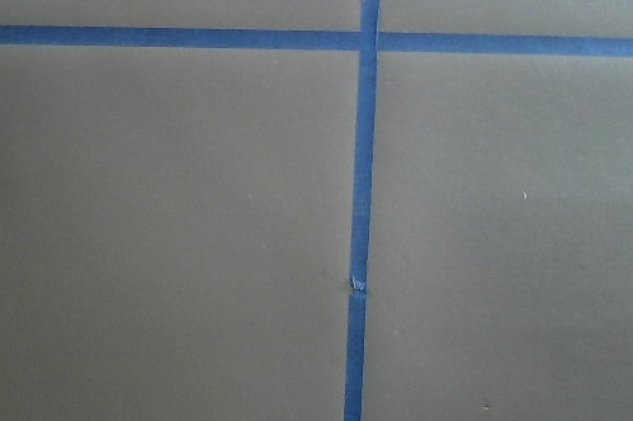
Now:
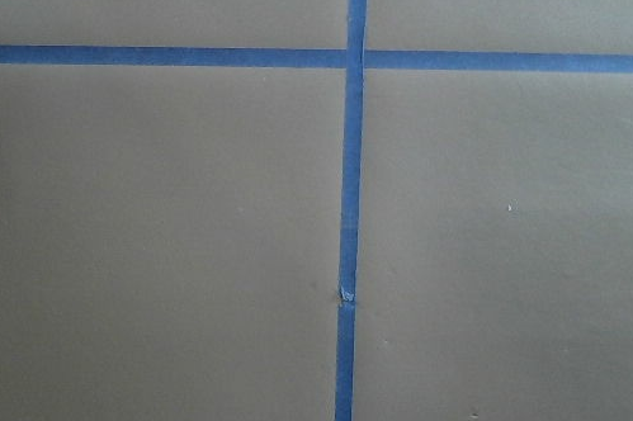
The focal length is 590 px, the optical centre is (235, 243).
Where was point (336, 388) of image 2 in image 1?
[346, 379]
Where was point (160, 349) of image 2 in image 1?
[167, 338]
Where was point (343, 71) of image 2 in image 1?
[356, 54]
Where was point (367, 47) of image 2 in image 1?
[381, 29]
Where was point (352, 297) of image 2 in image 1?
[363, 286]
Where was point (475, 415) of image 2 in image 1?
[486, 406]
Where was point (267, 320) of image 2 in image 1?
[276, 309]
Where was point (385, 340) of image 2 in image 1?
[396, 330]
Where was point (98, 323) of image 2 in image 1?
[103, 312]
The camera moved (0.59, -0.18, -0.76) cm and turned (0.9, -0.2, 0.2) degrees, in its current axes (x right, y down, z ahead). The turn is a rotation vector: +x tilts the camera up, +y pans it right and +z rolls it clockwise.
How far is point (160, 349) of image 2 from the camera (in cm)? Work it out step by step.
Same point in image 1: (167, 338)
Lens distortion: small
Without the rotation = (167, 338) rotated by (-0.9, 0.2, -0.2) degrees = (169, 348)
Parallax in x = 169 - 160 = 9 px, too small to triangulate
Depth by eye ≈ 34.3 cm
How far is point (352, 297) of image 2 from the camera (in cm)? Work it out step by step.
Same point in image 1: (363, 286)
Lens distortion: small
Without the rotation = (363, 286) rotated by (-0.9, 0.2, -0.2) degrees = (365, 295)
Parallax in x = 365 - 352 = 13 px
Pixels from centre = 365 - 235 = 130 px
Depth = (focal length · move right - pixels from centre · move ahead) / parallax = (590 · 0.59 - 130 · (-0.76)) / 13 = (348.1 - (-98.8)) / 13 = 446.9 / 13 = 34.4 cm
